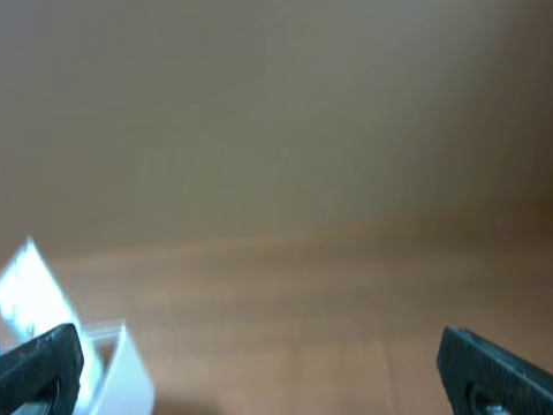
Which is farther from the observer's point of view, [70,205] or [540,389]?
[70,205]

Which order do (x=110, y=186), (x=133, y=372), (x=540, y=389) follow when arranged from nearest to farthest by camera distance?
(x=540, y=389)
(x=133, y=372)
(x=110, y=186)

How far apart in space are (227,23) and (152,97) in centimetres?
16.6

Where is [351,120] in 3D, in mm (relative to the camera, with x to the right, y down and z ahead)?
(122, -141, 607)

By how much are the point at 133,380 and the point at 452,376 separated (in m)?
0.355

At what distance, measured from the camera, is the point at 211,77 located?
22.82 inches

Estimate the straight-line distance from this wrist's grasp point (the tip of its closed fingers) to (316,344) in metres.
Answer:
0.381

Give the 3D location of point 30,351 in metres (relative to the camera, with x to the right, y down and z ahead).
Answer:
(-0.050, 0.029, 0.074)

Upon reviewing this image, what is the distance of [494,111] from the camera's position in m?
0.595

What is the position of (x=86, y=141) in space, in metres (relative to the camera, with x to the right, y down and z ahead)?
(-0.325, -0.114, 0.632)

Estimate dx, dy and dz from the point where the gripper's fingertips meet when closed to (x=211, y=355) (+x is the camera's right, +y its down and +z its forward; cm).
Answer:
(-7.9, 14.9, 36.6)

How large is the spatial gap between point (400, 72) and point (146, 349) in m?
0.540

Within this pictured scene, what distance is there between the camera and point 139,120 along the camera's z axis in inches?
24.17

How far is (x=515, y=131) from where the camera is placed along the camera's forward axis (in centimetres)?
60.9

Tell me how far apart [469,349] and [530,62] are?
635 millimetres

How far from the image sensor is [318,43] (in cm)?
55.3

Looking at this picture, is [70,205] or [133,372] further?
[70,205]

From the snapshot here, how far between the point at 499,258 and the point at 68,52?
71.2 cm

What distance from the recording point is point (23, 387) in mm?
71

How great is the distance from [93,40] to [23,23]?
105 millimetres

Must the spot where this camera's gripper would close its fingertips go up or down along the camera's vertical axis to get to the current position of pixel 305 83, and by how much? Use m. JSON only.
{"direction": "up", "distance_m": 0.227}

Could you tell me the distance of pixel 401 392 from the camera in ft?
1.229

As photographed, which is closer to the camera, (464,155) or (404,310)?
(404,310)

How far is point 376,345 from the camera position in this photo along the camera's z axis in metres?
0.433

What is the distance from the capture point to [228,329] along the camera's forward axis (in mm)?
499

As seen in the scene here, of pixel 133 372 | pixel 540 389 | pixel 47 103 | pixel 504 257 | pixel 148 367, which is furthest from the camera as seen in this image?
pixel 47 103

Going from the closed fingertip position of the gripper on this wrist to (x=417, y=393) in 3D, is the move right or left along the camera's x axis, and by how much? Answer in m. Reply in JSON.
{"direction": "right", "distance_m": 0.142}
